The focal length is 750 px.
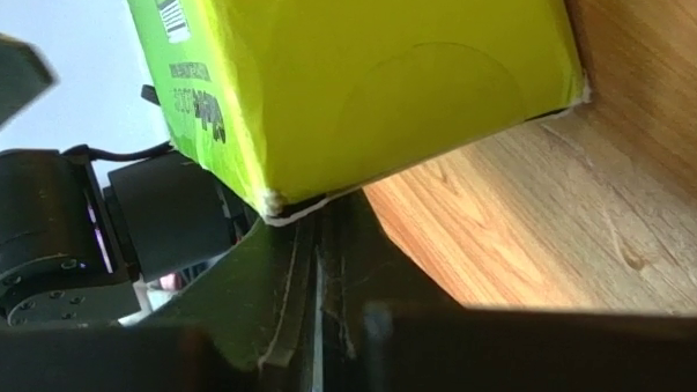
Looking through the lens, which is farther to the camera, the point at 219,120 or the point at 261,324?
the point at 219,120

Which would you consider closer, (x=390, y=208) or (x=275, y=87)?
(x=275, y=87)

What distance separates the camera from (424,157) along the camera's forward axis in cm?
10.8

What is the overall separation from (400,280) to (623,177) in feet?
0.144

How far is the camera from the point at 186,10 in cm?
10.8

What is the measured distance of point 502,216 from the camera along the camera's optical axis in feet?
0.516

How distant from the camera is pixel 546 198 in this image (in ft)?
0.454

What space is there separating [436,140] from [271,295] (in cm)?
3.4

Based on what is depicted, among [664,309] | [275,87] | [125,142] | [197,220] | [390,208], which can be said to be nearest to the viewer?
[275,87]

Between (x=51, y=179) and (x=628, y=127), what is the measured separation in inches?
12.37

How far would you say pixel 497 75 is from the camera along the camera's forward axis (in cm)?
10.7

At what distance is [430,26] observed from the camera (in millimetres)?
103

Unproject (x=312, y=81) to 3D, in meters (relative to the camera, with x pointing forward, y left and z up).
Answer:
(0.101, 0.005, 0.016)

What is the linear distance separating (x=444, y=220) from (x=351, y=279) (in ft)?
0.305

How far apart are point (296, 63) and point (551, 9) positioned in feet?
0.126

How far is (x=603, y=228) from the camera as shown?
12.6 cm

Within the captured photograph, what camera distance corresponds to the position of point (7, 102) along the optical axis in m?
0.199

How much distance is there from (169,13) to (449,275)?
0.105m

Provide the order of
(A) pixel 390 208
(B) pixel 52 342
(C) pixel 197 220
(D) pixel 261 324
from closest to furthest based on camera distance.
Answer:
(B) pixel 52 342
(D) pixel 261 324
(A) pixel 390 208
(C) pixel 197 220

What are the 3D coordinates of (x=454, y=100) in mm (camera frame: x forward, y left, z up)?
(106, -15, 14)

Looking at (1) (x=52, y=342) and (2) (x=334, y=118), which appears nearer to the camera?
(1) (x=52, y=342)

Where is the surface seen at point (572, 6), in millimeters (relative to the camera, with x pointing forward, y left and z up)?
(111, -34, 29)

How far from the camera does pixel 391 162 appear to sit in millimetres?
106
